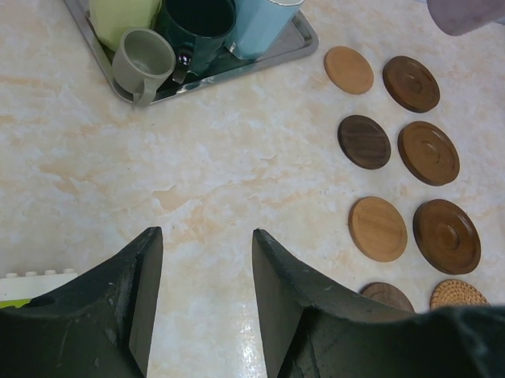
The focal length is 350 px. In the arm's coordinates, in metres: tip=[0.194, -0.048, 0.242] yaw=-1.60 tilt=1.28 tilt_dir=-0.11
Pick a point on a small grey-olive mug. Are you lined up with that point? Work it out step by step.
Small grey-olive mug: pixel (145, 55)
Spot straight below the gripper: (141, 296)
Error right in the image ≈ -0.022 m
Error up in the image ≈ 0.273 m
Image right, in the arm's axes = (cos(yaw), sin(yaw)) = (cos(-1.60), sin(-1.60)) = (-0.029, -1.000)
Image up, in the arm's axes = (-sin(yaw), cos(yaw)) = (1.000, -0.029)
Move = error right × image right + error up × image up = -0.022 × (-0.029, -1.000) + 0.273 × (1.000, -0.029) = (0.274, 0.014) m
Goal = tip + move = (0.194, -0.048) + (0.274, 0.014) = (0.468, -0.034) m
Length of the move = √(0.274² + 0.014²) = 0.274 m
Lined up (within 0.02 m)? 0.274 ≥ 0.02, so no
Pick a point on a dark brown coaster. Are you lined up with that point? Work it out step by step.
Dark brown coaster: pixel (363, 140)
Spot straight below the gripper: (141, 296)
Error right in the image ≈ 0.307 m
Error up in the image ≈ 0.233 m
Image right, in the arm's axes = (cos(yaw), sin(yaw)) = (cos(-1.60), sin(-1.60)) = (-0.029, -1.000)
Image up, in the arm's axes = (-sin(yaw), cos(yaw)) = (1.000, -0.029)
Move = error right × image right + error up × image up = 0.307 × (-0.029, -1.000) + 0.233 × (1.000, -0.029) = (0.224, -0.314) m
Goal = tip + move = (0.194, -0.048) + (0.224, -0.314) = (0.418, -0.362) m
Length of the move = √(0.224² + (-0.314)²) = 0.386 m
Lined up (within 0.02 m)? 0.386 ≥ 0.02, so no
